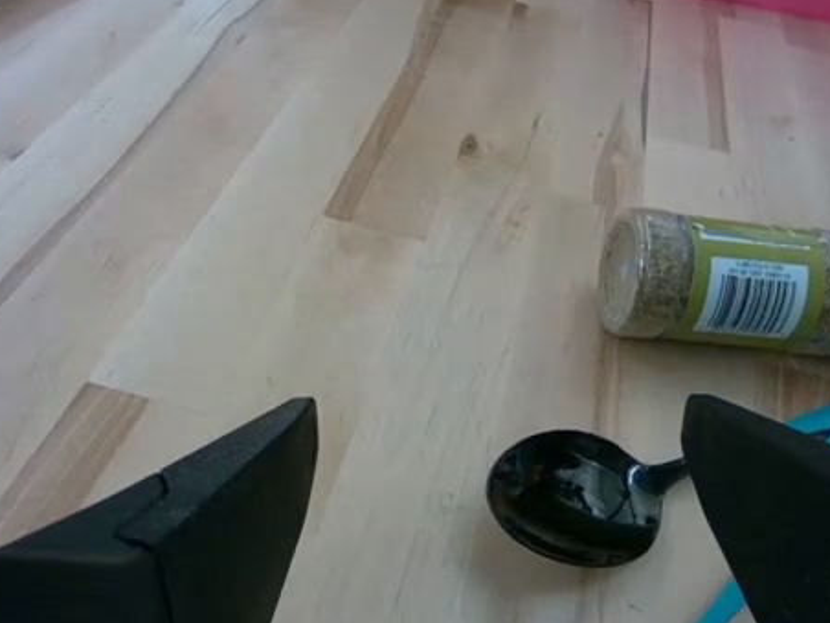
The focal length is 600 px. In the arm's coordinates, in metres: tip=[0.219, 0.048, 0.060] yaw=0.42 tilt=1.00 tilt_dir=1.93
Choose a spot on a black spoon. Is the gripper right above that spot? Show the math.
Black spoon: pixel (575, 500)
Going straight down, the gripper lands at: (459, 544)
Gap right in the picture ≈ 0.028 m
Gap up in the picture ≈ 0.005 m
Picture right, in the arm's axes = (cos(yaw), sin(yaw)) = (cos(0.42), sin(0.42)) = (0.913, 0.408)
Picture up, in the arm's axes = (-sin(yaw), cos(yaw)) = (-0.408, 0.913)
Move = gap right × picture right + gap up × picture up = 0.028 × (0.913, 0.408) + 0.005 × (-0.408, 0.913) = (0.024, 0.016) m
New position = tip + move = (0.219, 0.048) + (0.024, 0.016) = (0.243, 0.064) m
Distance to move = √(0.024² + 0.016²) = 0.029 m
Lined up (within 0.02 m)? 0.029 ≥ 0.02, so no
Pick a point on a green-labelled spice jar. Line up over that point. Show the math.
Green-labelled spice jar: pixel (755, 283)
Going straight down, the gripper lands at: (459, 544)
Gap right in the picture ≈ 0.094 m
Gap up in the picture ≈ 0.073 m
Picture right, in the arm's axes = (cos(yaw), sin(yaw)) = (cos(0.42), sin(0.42)) = (0.913, 0.408)
Picture up, in the arm's axes = (-sin(yaw), cos(yaw)) = (-0.408, 0.913)
Move = gap right × picture right + gap up × picture up = 0.094 × (0.913, 0.408) + 0.073 × (-0.408, 0.913) = (0.056, 0.105) m
New position = tip + move = (0.219, 0.048) + (0.056, 0.105) = (0.275, 0.153) m
Distance to move = √(0.056² + 0.105²) = 0.119 m
Lined up already (within 0.02 m)? 0.119 ≥ 0.02, so no
